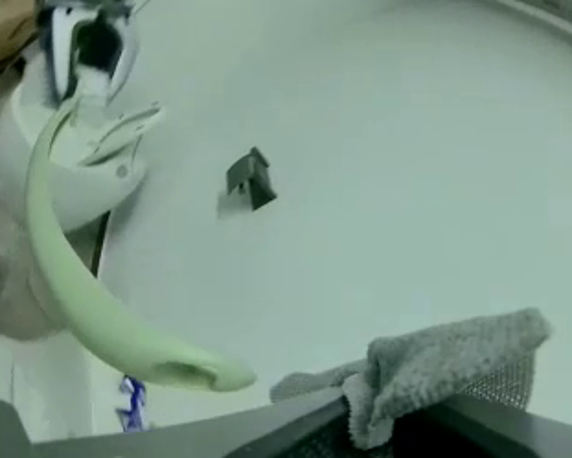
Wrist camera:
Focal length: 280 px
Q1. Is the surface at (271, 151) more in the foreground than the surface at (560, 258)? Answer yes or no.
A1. No

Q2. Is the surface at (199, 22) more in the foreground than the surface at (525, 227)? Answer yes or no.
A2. No

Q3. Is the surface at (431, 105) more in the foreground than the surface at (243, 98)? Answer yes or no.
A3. Yes

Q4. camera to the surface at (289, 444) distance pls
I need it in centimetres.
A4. 6.4

